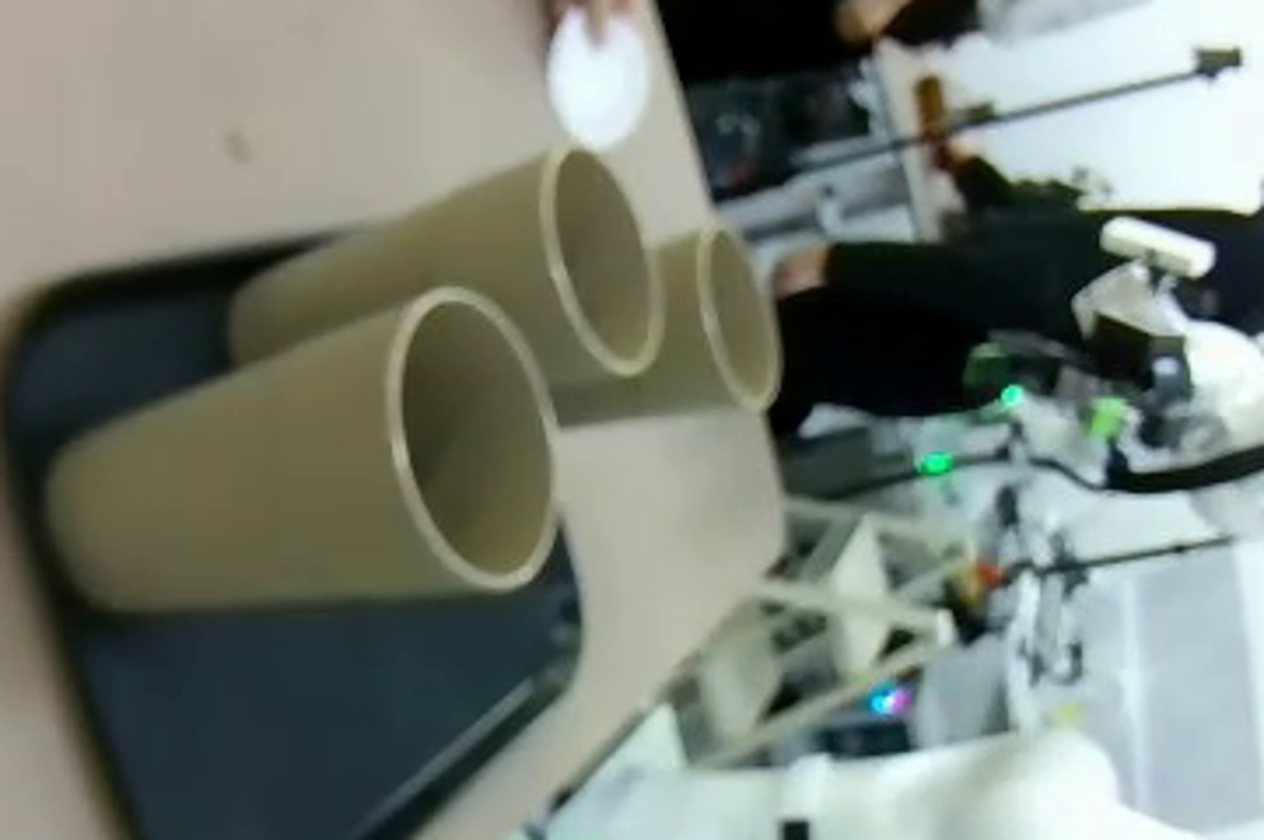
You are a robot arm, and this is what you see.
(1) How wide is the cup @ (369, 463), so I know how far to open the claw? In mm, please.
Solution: About 75mm.
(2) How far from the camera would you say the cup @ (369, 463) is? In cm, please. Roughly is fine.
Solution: Roughly 33cm from the viewpoint.
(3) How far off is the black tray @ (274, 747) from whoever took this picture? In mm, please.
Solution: I'd estimate 496mm.
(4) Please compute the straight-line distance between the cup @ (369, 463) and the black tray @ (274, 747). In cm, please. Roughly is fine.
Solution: My estimate is 20cm.
